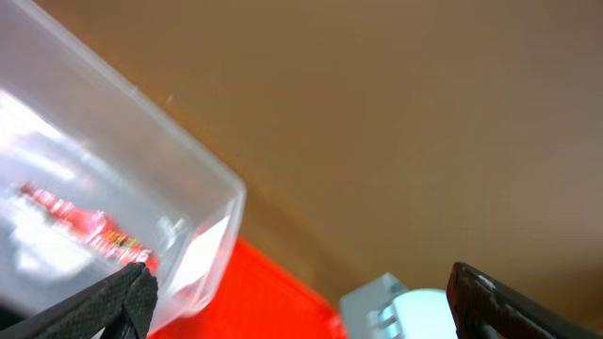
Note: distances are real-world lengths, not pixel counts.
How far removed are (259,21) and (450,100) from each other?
1.281 feet

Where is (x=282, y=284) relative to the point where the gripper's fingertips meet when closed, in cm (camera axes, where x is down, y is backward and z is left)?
(13.9, -36.7, 2.9)

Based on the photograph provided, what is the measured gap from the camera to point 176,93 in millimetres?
586

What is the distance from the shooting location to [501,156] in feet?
2.101

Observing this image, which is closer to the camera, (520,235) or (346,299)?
(346,299)

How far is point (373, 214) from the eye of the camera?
0.703 metres

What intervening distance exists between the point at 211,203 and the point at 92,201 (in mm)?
123

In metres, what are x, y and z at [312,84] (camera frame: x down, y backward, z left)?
(-0.165, -0.583, -0.019)

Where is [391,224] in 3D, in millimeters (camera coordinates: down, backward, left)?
(126, -714, -208)

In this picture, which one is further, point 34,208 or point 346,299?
point 346,299

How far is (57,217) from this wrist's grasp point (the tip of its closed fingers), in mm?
270

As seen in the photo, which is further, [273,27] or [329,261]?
[329,261]

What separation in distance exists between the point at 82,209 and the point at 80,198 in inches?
0.54

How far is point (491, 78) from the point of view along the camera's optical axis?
57.2 centimetres

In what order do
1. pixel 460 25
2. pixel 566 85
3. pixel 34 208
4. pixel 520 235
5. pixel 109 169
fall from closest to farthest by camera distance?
1. pixel 34 208
2. pixel 109 169
3. pixel 460 25
4. pixel 566 85
5. pixel 520 235

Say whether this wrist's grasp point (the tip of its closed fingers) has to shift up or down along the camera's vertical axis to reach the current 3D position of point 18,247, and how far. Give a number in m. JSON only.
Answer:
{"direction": "down", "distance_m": 0.024}

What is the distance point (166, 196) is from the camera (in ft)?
1.255

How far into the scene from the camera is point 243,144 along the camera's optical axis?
63.1 cm

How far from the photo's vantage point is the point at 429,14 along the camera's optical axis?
528 mm

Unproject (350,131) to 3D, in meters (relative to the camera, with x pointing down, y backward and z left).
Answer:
(-0.080, -0.623, -0.097)

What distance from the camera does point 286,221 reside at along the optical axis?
0.632 m

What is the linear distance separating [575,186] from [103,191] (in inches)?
34.94

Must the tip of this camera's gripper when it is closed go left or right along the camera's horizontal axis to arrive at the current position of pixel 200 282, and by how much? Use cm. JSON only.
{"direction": "left", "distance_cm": 8.3}

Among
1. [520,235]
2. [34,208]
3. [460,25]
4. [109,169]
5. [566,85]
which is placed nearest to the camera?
[34,208]

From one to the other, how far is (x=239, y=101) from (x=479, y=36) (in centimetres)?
45.3

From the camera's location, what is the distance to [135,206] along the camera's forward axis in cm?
35.5

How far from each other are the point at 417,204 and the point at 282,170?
31.7cm
